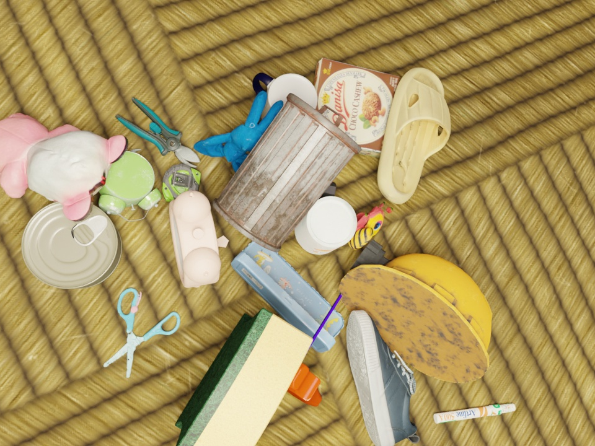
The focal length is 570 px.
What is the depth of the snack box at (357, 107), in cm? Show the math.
Opposite edges: (381, 71), (360, 153)
Real size across the line of sight: about 14.5 cm
Apparent size = sqrt((381 - 360)^2 + (153 - 71)^2) = 85 px
Depth = focal length * real size / apparent size = 570 * 14.5 / 85 = 97.2 cm
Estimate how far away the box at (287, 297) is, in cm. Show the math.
Opposite edges: (241, 251), (335, 342)
Real size across the line of sight: about 20.9 cm
Apparent size = sqrt((335 - 241)^2 + (342 - 251)^2) = 131 px
Depth = focal length * real size / apparent size = 570 * 20.9 / 131 = 90.9 cm
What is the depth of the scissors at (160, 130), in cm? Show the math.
Opposite edges: (115, 115), (196, 167)
Real size across the line of sight: about 15.4 cm
Apparent size = sqrt((196 - 115)^2 + (167 - 115)^2) = 96 px
Depth = focal length * real size / apparent size = 570 * 15.4 / 96 = 91.4 cm
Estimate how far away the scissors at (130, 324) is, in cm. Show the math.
Opposite edges: (141, 297), (102, 365)
Real size across the line of sight: about 12.0 cm
Apparent size = sqrt((141 - 102)^2 + (365 - 297)^2) = 78 px
Depth = focal length * real size / apparent size = 570 * 12.0 / 78 = 87.7 cm
